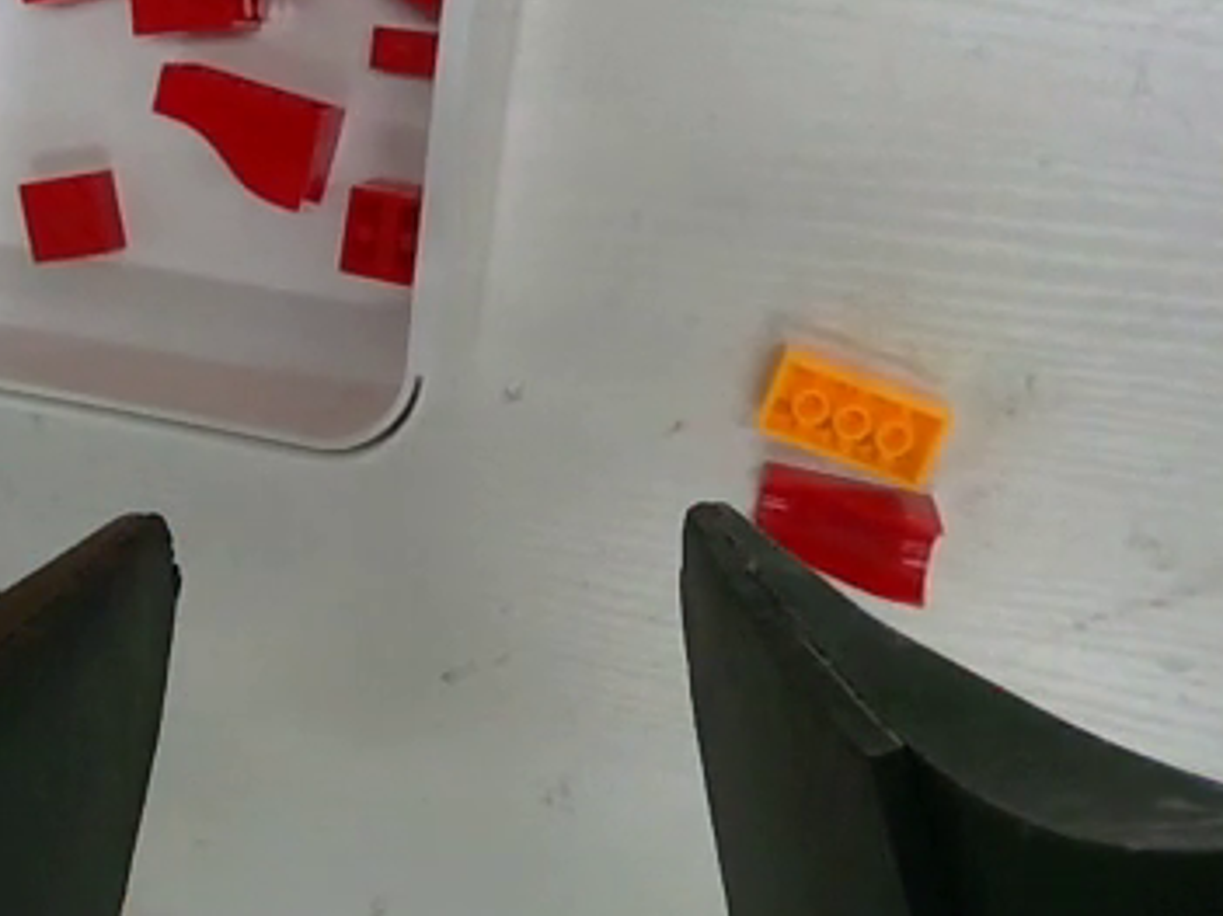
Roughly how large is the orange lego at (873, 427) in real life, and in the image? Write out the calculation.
Actual span ~ 3.2 cm
Edges: (772, 387), (940, 454)
Span in the image = sqrt((940 - 772)**2 + (454 - 387)**2) = 181 px
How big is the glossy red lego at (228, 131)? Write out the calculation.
Actual span ~ 3.4 cm
Edges: (155, 109), (328, 162)
Span in the image = sqrt((328 - 155)**2 + (162 - 109)**2) = 181 px
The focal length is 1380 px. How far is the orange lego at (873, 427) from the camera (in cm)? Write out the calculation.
Distance = focal length * actual span / span in the image = 1380 * 3.2 / 181 = 24.4 cm
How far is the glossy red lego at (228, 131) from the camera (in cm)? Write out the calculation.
Distance = focal length * actual span / span in the image = 1380 * 3.4 / 181 = 25.9 cm
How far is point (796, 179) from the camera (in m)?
0.252
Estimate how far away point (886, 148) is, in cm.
24.8
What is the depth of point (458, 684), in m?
0.289
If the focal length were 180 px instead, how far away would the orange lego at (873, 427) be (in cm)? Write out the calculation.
Distance = focal length * actual span / span in the image = 180 * 3.2 / 181 = 3.2 cm
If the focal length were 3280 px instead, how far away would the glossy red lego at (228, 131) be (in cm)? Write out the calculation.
Distance = focal length * actual span / span in the image = 3280 * 3.4 / 181 = 61.6 cm
